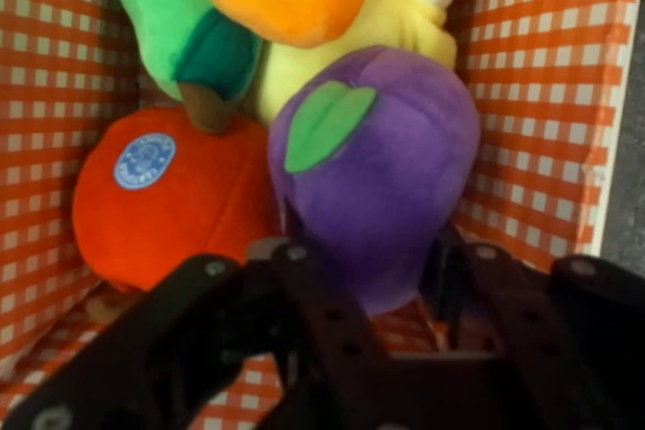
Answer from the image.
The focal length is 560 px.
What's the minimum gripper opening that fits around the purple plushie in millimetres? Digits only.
55
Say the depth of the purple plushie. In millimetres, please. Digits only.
135
